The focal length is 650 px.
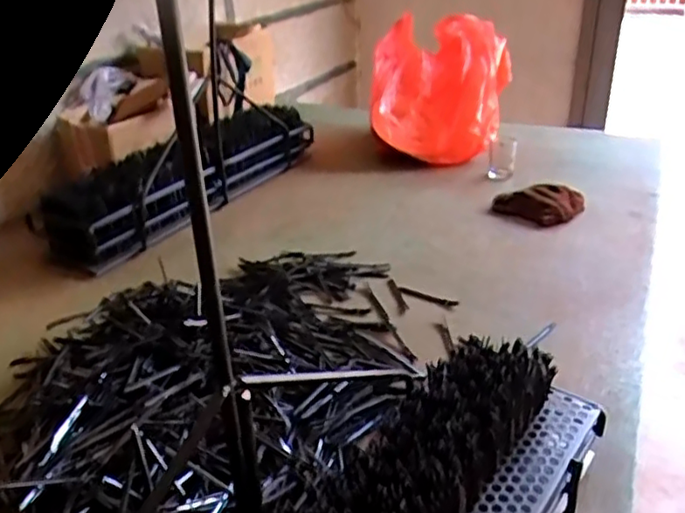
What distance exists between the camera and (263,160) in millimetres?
1161

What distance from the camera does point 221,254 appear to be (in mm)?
956

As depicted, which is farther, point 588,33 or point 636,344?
point 588,33

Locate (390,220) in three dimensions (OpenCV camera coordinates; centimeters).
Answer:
(7.8, -5.9, 106.8)

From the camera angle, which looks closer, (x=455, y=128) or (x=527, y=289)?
(x=527, y=289)

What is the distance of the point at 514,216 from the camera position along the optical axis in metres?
1.041

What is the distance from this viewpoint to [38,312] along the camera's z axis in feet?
2.848

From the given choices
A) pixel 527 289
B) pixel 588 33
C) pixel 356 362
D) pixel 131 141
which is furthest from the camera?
pixel 588 33

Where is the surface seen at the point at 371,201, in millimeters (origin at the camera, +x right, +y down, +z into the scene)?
(51, -94, 1128)

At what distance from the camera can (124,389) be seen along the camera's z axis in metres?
0.598

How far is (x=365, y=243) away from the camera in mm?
1023

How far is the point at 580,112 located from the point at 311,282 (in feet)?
3.408

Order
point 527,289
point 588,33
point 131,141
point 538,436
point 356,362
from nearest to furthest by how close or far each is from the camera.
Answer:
point 538,436 < point 356,362 < point 527,289 < point 131,141 < point 588,33

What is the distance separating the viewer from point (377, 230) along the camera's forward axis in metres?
1.054

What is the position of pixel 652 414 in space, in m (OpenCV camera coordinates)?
(0.668, 0.342, 1.408)

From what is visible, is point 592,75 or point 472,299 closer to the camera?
point 472,299

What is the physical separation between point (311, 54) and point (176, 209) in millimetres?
939

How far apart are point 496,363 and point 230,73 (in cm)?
88.5

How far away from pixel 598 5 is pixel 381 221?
0.772m

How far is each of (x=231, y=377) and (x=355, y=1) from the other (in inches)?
67.60

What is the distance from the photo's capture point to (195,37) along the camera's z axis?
1320 millimetres

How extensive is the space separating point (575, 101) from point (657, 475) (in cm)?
88.2

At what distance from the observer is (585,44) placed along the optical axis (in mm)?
1420
